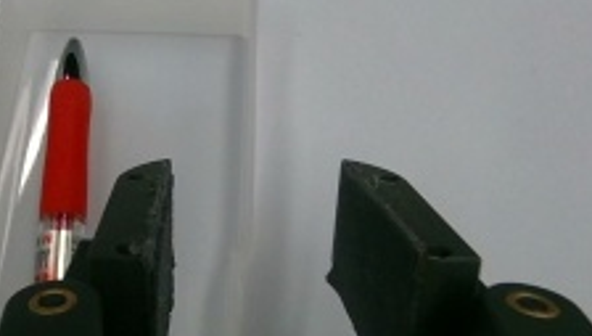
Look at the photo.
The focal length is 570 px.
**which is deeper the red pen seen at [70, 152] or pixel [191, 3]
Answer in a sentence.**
That would be pixel [191, 3].

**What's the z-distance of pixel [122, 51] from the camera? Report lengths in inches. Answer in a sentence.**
Its depth is about 6.5 inches.

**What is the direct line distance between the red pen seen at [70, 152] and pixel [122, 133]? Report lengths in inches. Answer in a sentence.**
It's about 0.7 inches.

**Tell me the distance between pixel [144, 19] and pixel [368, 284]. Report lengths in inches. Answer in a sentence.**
It's about 4.3 inches.

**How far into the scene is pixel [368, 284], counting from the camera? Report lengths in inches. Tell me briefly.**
3.6 inches from the camera.

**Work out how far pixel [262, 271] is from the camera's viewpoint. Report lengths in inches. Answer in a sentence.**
I'd estimate 5.7 inches.

